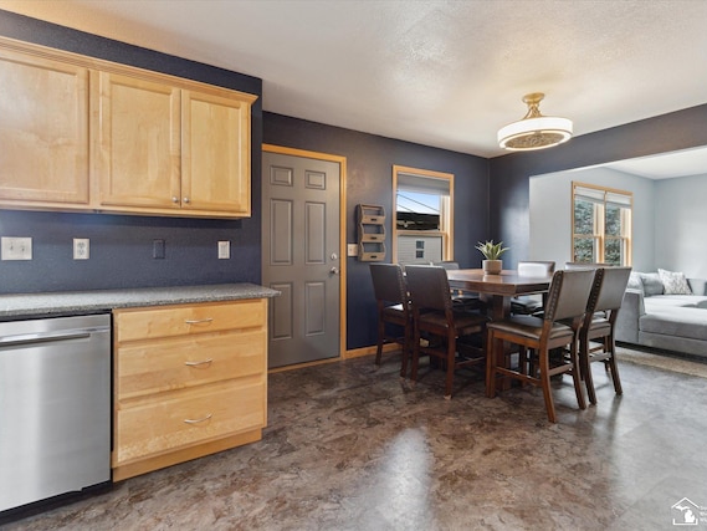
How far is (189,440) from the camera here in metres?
1.91

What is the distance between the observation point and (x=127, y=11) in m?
1.94

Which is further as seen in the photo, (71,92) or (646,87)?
(646,87)

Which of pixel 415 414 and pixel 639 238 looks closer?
pixel 415 414

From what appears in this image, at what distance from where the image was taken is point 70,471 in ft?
5.30

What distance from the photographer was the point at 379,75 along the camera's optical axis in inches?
106

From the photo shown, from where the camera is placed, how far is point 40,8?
6.19 ft

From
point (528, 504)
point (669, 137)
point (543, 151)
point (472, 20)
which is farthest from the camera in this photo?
point (543, 151)

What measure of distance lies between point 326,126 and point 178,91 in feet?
5.95

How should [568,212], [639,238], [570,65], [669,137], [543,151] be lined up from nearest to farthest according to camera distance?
[570,65], [669,137], [543,151], [568,212], [639,238]

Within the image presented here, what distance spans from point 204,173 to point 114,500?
1.76 meters

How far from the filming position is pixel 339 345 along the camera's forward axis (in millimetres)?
3863

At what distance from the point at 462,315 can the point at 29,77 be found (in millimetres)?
3185

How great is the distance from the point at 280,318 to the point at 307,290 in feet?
1.28

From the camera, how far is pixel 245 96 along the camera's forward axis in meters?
2.32

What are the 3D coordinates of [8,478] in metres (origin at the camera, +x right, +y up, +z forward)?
(-1.44, -0.89, 1.49)

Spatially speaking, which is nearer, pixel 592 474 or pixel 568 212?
pixel 592 474

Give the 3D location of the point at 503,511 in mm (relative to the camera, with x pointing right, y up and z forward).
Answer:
(661, -1085, 1629)

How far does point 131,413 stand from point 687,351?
4930 mm

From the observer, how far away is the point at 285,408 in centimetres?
266

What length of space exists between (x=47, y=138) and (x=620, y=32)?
3.20 meters

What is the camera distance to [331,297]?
379 centimetres

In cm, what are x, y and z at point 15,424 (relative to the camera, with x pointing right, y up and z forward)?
(-141, -66, 150)
